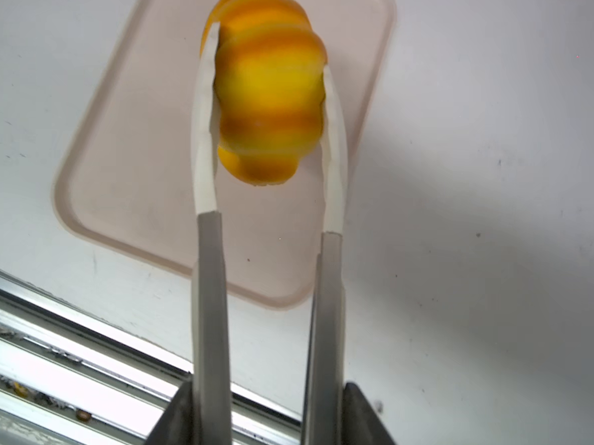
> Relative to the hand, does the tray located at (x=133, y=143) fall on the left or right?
left
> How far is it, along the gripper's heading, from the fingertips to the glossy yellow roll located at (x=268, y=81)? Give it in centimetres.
around 7.5 centimetres
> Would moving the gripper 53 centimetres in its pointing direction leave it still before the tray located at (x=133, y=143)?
no
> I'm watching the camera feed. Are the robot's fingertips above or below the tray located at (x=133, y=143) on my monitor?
below
